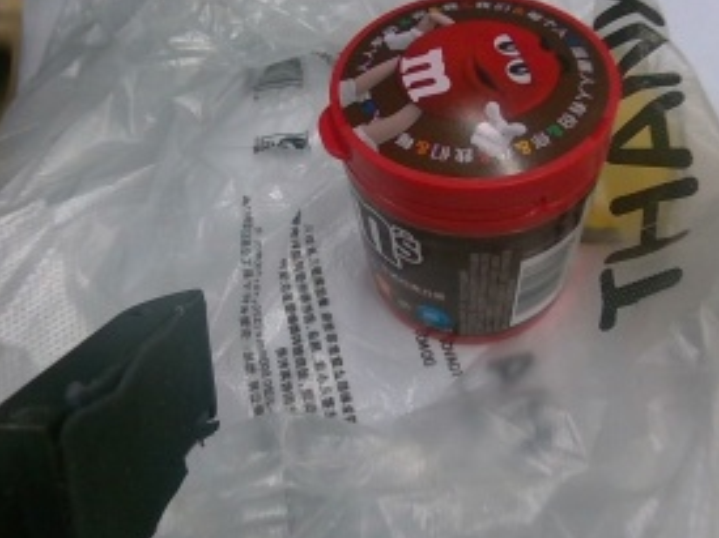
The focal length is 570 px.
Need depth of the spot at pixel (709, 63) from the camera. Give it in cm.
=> 21.6 cm
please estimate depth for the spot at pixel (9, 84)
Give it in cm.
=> 27.5 cm
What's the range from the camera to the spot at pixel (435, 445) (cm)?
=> 15.2 cm
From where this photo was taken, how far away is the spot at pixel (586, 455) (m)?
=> 0.134 m
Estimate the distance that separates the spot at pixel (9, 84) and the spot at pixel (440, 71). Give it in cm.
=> 23.6 cm
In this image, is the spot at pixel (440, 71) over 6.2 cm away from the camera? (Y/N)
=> Y
